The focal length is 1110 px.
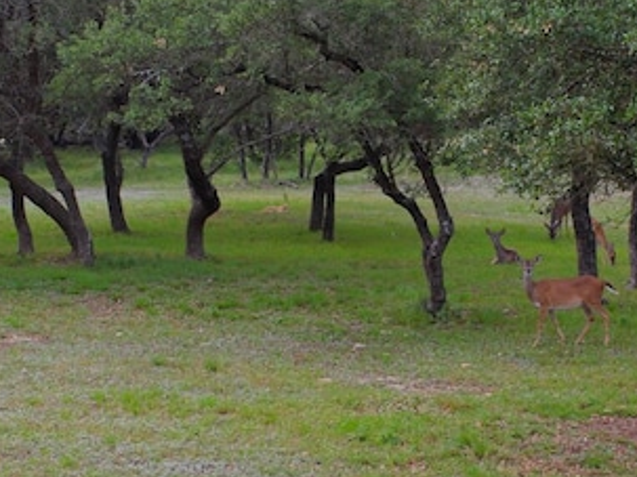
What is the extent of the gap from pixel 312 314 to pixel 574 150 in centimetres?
1017

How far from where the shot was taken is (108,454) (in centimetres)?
920

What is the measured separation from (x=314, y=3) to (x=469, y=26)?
6.51 meters

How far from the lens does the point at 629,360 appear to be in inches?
559

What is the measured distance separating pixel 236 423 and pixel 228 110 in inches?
468

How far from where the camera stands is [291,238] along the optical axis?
2787 cm

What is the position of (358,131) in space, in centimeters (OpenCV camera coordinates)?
(54, -145, 1494)

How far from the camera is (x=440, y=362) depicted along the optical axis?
45.3 feet

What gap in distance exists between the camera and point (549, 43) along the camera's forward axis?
8135 millimetres

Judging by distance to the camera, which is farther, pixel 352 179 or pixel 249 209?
pixel 352 179

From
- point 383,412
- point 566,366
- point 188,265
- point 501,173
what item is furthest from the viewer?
point 188,265

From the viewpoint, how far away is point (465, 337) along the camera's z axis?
15658 millimetres

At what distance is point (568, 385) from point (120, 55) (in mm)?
8926

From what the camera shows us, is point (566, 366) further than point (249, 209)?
No

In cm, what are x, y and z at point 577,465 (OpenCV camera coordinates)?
(220, 193, 944)

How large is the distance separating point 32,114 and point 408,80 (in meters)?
8.32

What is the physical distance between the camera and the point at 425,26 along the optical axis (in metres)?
11.8

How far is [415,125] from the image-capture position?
50.3ft

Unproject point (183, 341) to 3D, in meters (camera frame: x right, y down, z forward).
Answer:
(-1.81, 1.39, 14.90)

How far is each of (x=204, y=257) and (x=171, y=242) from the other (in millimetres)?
3174

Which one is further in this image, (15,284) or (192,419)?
(15,284)

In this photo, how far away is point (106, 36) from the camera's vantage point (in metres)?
17.7

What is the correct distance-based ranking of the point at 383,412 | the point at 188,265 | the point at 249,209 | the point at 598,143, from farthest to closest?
1. the point at 249,209
2. the point at 188,265
3. the point at 383,412
4. the point at 598,143
